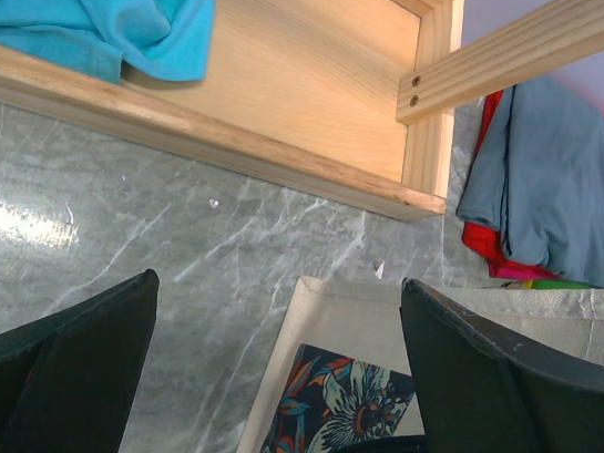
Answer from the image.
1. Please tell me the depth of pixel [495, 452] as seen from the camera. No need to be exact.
Around 8 cm
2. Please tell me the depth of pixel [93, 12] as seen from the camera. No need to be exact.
Around 27 cm
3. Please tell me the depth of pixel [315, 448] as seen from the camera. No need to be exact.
Around 26 cm
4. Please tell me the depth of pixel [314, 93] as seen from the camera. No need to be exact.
Around 39 cm
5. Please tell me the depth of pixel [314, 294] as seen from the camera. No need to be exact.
Around 37 cm
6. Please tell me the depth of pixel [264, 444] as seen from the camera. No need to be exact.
Around 32 cm
